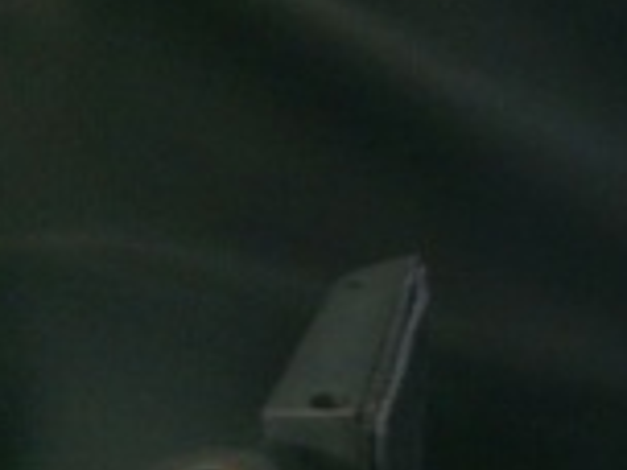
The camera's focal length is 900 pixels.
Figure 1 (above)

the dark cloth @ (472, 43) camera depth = 6.5 in
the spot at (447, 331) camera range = 5.1 in
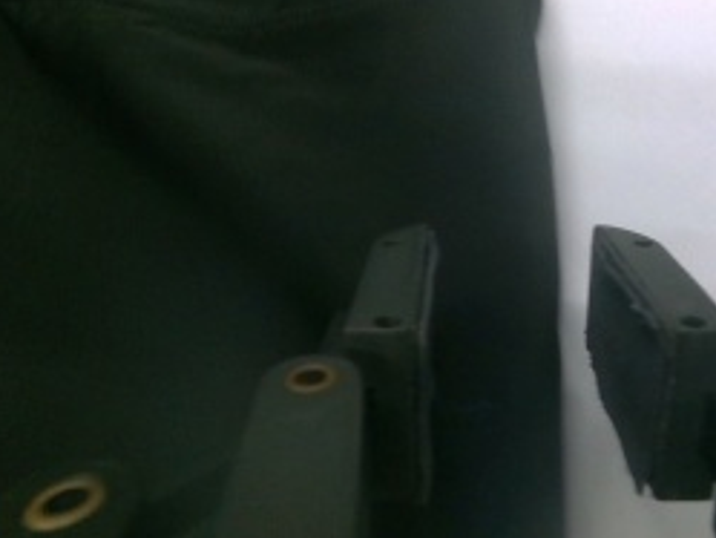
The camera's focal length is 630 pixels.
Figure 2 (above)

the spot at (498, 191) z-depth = 5.0 in
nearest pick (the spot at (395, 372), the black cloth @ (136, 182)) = the spot at (395, 372)
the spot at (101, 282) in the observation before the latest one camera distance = 5.9 in
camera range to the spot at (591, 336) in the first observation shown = 4.8 in
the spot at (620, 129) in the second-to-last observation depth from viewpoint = 5.7 in
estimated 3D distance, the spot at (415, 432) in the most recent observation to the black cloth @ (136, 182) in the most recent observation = 4.1 in
